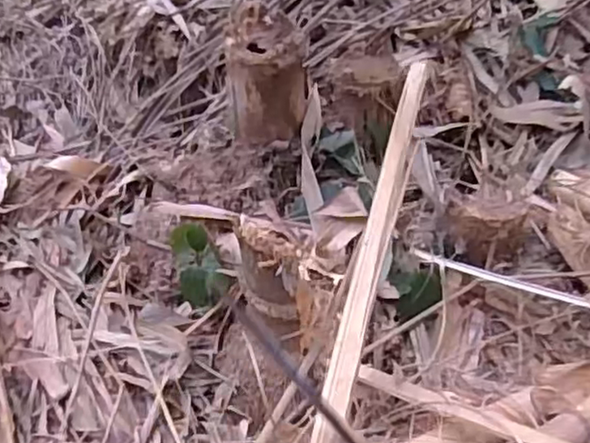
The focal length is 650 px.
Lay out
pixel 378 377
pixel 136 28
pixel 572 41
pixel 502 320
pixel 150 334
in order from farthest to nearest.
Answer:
pixel 136 28 → pixel 572 41 → pixel 150 334 → pixel 502 320 → pixel 378 377

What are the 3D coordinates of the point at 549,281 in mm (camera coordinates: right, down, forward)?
(343, 81, 891)

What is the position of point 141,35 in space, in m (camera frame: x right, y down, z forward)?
(-0.345, -0.418, 1.441)

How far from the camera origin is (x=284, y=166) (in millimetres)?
1038

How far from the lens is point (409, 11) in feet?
4.16

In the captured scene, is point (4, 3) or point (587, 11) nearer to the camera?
point (587, 11)

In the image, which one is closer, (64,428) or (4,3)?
(64,428)

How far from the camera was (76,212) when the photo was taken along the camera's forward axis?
1.20 meters

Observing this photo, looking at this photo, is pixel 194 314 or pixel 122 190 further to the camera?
pixel 122 190

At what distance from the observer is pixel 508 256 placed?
895mm

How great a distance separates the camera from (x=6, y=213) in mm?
1207

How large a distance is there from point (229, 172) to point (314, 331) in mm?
338

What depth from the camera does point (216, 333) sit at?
98.4cm

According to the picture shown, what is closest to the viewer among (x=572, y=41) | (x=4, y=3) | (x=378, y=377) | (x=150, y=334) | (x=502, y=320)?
(x=378, y=377)

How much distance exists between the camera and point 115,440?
2.815 feet

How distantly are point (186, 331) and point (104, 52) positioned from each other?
789 mm

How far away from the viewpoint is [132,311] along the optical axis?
102.3cm

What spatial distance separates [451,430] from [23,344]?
0.64m

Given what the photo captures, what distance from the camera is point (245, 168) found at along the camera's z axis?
104.7 centimetres

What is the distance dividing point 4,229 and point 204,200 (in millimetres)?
404

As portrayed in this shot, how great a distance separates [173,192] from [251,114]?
0.21m

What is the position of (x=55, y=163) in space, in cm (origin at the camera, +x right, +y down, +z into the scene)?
(-47.7, -11.5, 128.0)

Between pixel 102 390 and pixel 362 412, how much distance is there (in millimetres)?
369
